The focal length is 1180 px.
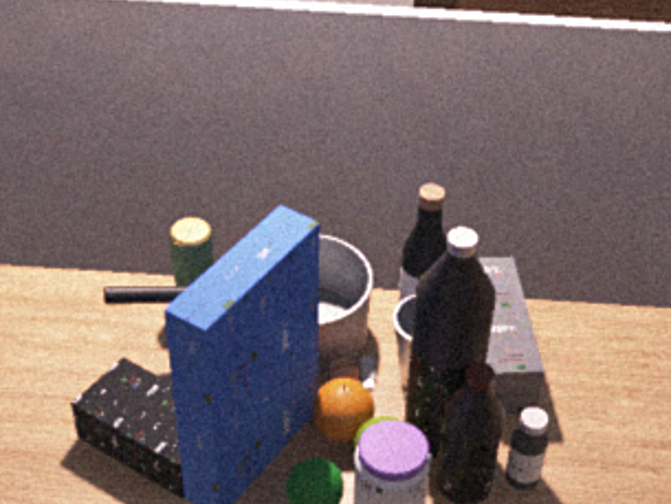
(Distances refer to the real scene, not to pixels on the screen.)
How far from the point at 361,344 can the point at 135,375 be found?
299mm

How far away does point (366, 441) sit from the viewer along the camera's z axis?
1257mm

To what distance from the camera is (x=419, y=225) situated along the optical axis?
4.730 ft

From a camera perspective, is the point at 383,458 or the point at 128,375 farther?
the point at 128,375

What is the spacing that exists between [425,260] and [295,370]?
224 mm

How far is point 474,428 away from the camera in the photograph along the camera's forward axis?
1266mm

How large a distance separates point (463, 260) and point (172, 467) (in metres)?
0.403

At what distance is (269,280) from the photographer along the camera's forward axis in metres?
1.210

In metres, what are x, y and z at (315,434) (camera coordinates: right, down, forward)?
(-0.024, 0.222, 1.429)

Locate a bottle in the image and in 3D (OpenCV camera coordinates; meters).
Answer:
[471,439], at (0.148, 0.204, 1.276)

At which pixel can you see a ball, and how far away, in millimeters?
(315,487), 1295 millimeters

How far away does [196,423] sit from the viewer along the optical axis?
1.242m

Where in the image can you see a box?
(133, 423)

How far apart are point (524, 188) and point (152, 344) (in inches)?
27.74

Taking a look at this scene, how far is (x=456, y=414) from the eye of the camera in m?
1.273

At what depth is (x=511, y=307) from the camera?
4.900 ft

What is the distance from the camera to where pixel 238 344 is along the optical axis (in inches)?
47.45

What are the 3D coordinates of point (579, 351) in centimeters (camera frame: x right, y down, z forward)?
(32.1, 13.0, 154.5)
